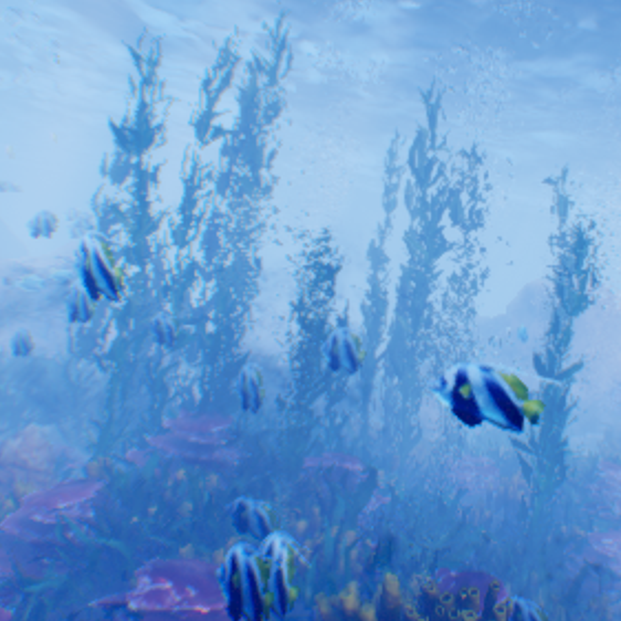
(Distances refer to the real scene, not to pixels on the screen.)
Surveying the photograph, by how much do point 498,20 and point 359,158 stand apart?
100 ft

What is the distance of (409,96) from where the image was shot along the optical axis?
1215 inches

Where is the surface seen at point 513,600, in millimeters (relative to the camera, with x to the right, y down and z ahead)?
(1894, 2634, 6457)

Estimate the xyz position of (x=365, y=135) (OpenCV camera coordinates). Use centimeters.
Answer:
(350, -1052, 4192)

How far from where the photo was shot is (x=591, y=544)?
39.0 feet

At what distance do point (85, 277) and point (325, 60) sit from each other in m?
23.7

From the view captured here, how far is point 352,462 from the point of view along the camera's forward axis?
37.8 feet

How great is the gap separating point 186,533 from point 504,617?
4.20m

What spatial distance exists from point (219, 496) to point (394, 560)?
8.03ft

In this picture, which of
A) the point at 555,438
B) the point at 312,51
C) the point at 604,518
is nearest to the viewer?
the point at 555,438

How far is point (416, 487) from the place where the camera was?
44.4 ft

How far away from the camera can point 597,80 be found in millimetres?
23477

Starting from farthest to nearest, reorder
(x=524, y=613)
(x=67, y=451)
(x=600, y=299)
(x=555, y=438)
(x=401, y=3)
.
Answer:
1. (x=600, y=299)
2. (x=401, y=3)
3. (x=67, y=451)
4. (x=555, y=438)
5. (x=524, y=613)

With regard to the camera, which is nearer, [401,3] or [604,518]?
[604,518]

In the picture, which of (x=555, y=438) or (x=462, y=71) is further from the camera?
(x=462, y=71)

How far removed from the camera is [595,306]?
82.2 feet

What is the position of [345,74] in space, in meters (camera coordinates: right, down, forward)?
(1.61, -9.98, 29.36)

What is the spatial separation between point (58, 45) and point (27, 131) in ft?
120

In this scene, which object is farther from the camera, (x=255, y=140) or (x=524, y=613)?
(x=255, y=140)

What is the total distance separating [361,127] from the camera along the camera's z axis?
39582 mm

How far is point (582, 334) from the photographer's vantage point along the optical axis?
24.9 meters

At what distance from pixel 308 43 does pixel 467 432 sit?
1522 cm

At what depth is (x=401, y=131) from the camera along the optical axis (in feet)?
127
